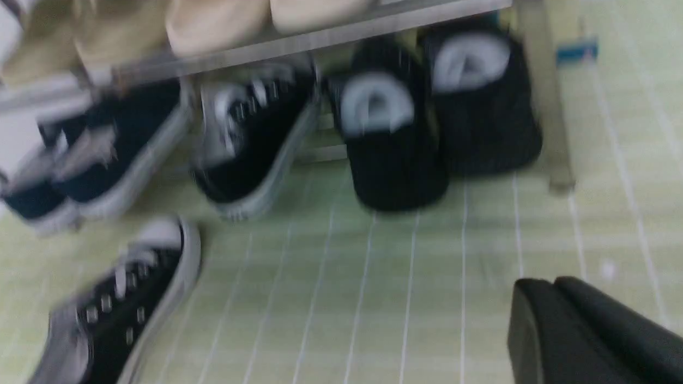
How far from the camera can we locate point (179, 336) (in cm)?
49.2

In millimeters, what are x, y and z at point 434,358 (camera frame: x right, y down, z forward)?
(71, 128, 376)

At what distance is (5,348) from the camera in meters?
0.600

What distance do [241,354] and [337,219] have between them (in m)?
0.155

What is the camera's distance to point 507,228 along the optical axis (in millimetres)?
415

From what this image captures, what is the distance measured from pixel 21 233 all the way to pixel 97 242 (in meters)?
0.176

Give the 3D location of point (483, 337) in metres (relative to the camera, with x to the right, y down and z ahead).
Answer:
(0.107, 0.110, 0.370)

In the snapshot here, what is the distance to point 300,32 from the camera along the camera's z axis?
14.28 inches

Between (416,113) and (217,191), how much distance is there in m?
0.205

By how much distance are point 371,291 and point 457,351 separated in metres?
0.092

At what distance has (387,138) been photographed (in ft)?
1.352

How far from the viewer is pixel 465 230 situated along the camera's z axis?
0.429 metres

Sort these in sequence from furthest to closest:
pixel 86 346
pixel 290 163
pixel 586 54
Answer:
pixel 290 163, pixel 586 54, pixel 86 346

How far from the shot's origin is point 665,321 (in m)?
0.327

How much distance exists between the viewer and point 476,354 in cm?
36.5

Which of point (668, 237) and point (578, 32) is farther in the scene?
point (578, 32)

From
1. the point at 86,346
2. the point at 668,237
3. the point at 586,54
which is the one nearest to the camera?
the point at 668,237

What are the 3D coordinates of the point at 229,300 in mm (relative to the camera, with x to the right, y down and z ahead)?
(-111, 108, 490)

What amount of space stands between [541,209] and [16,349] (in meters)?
0.607

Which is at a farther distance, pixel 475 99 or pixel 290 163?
pixel 290 163

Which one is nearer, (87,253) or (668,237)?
(668,237)

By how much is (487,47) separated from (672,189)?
18.2cm

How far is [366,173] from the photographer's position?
440 mm
